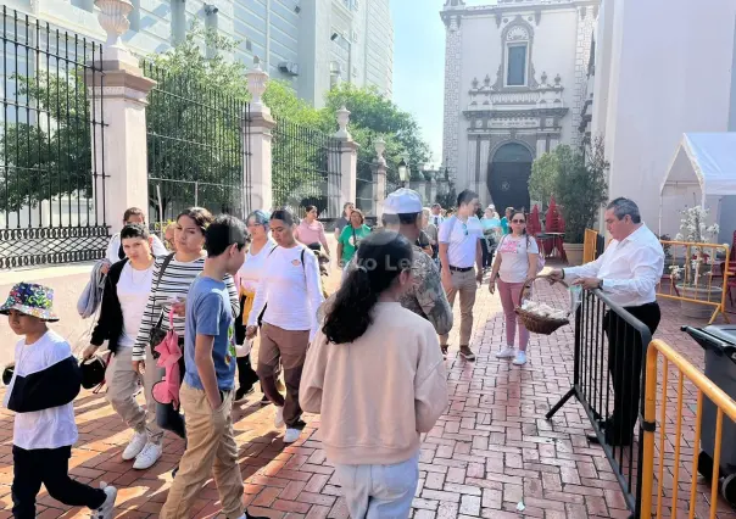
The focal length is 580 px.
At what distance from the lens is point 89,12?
18859 mm

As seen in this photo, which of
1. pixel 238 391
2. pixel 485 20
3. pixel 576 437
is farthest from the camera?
pixel 485 20

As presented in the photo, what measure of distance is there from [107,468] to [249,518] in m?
1.28

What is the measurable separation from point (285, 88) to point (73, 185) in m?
19.2

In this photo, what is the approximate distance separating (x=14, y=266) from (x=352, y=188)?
9.85 m

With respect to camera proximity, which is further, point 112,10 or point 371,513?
point 112,10

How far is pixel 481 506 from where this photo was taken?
3.41 metres

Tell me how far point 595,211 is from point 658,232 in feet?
10.6

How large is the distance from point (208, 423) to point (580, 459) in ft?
8.62

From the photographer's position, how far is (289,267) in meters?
4.20

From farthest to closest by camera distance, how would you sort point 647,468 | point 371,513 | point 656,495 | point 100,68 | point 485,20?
1. point 485,20
2. point 100,68
3. point 656,495
4. point 647,468
5. point 371,513

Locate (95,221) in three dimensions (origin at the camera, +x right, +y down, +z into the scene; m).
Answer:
(-3.21, -0.45, 6.88)

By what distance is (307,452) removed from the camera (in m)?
4.12

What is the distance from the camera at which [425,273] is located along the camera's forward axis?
311cm

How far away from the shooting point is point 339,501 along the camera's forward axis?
3.46 meters

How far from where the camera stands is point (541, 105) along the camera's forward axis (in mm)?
33781

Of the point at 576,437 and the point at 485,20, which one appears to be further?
the point at 485,20

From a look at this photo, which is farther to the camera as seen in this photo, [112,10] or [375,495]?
[112,10]

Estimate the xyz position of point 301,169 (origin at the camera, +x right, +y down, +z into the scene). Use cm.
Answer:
(-145, -195, 1274)

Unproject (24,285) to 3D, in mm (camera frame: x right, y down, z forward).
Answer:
(-1652, 126, 2812)

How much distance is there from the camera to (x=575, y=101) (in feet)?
110

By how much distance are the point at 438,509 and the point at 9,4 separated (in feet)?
58.3

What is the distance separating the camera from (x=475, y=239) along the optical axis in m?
6.71
